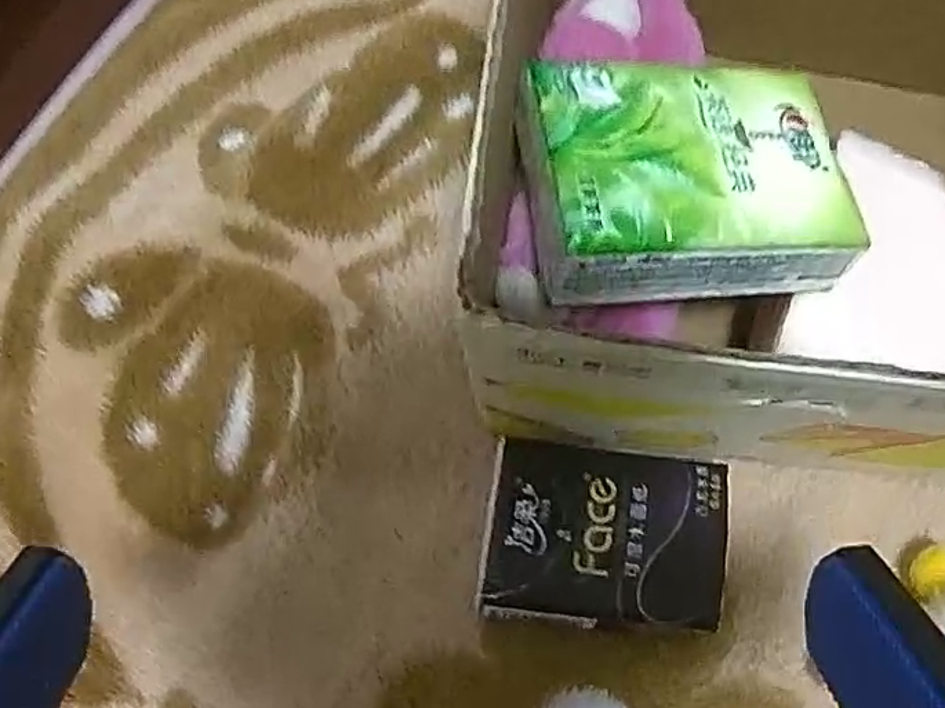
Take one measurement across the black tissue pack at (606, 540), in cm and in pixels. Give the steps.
True size ≈ 4.6 cm
Edge pixels: (597, 627), (616, 452)
Size in the image = √((616 - 597)² + (627 - 452)²) = 176 px
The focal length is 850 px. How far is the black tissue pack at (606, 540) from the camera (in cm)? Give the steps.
Distance from the camera = focal length · true size / size in the image = 850 · 4.6 / 176 = 22.2 cm
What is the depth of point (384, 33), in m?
0.317
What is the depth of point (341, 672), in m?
0.217
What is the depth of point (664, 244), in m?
0.170
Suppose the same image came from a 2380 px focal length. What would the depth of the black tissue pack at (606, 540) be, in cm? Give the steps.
Distance from the camera = focal length · true size / size in the image = 2380 · 4.6 / 176 = 62.2 cm
